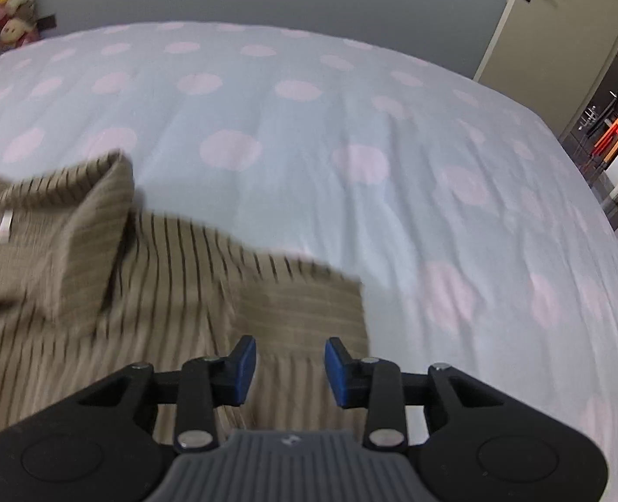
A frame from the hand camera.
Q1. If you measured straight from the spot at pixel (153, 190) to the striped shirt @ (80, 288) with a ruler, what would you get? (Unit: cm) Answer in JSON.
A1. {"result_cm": 12.4}

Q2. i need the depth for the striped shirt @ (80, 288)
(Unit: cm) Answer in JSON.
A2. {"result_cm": 20.0}

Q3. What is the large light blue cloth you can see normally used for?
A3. Covering a bed

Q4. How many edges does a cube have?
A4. 12

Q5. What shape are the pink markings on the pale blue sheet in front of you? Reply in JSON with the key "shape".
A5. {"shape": "round"}

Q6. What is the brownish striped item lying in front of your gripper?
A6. A shirt

